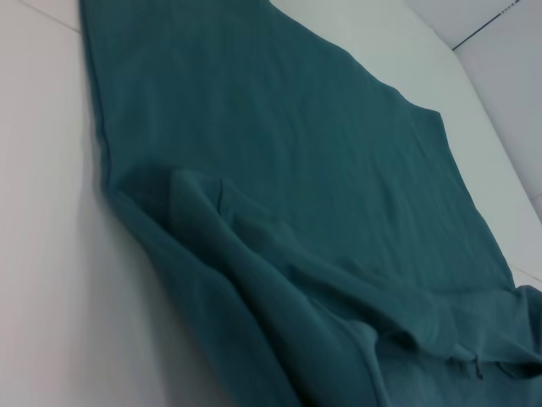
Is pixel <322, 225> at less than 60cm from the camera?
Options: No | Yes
Yes
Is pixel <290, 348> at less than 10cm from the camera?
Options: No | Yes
No
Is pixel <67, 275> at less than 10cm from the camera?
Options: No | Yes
No
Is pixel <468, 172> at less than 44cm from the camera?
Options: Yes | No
No
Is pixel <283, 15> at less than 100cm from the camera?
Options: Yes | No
Yes
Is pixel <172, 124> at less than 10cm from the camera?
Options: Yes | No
No
